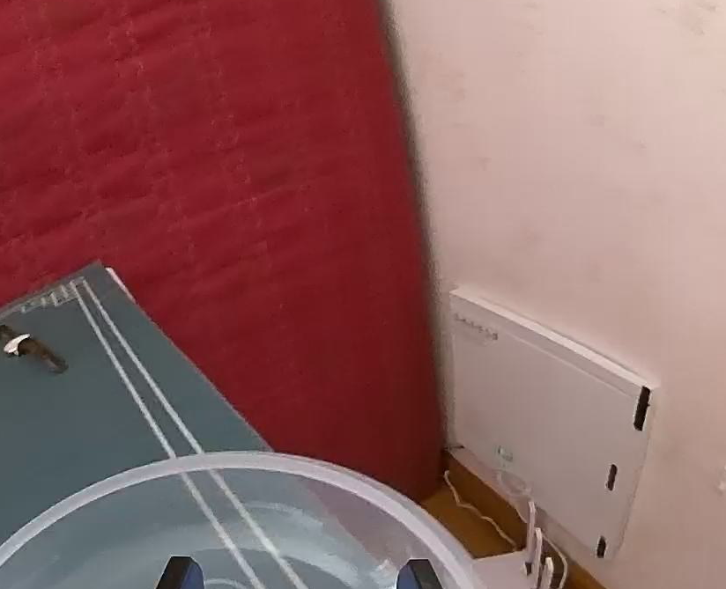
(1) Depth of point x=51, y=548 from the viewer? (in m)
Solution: ~0.193 m
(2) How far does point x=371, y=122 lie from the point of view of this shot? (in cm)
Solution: ~83.7 cm
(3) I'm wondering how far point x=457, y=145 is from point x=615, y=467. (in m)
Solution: ~0.531 m
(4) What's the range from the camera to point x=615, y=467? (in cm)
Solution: ~70.6 cm
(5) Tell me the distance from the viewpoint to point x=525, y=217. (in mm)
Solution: ~757 mm
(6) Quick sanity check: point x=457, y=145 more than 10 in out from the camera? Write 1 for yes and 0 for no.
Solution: 1
